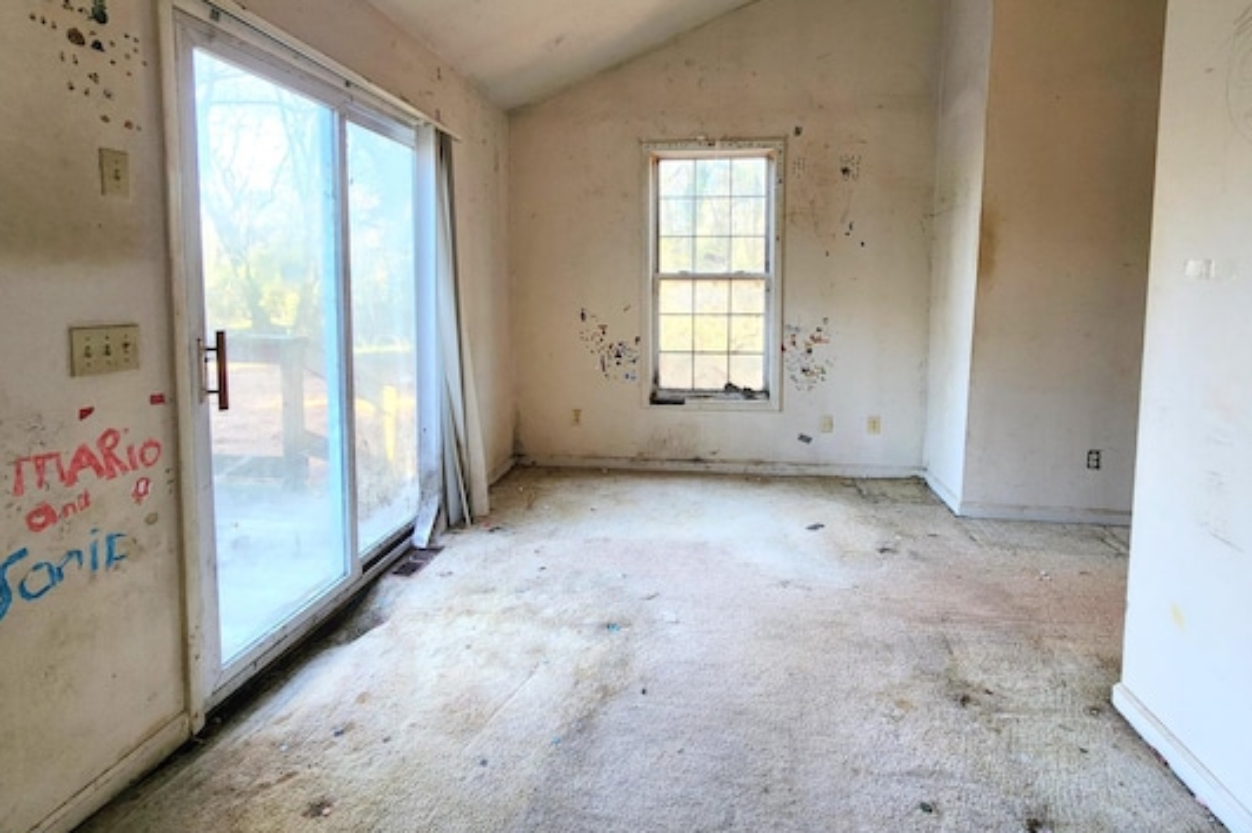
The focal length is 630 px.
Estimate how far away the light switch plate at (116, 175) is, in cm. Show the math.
Edge pixels: (113, 148), (115, 198)
True span ≈ 11.4 cm
Span in pixels = √((115 - 113)² + (198 - 148)²) = 50 px
Depth = focal length × true span / span in pixels = 630 × 11.4 / 50 = 143.6 cm
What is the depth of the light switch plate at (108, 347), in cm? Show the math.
Edge pixels: (68, 350), (140, 350)
True span ≈ 16.2 cm
Span in pixels = 140 - 68 = 72 px
Depth = focal length × true span / span in pixels = 630 × 16.2 / 72 = 141.8 cm
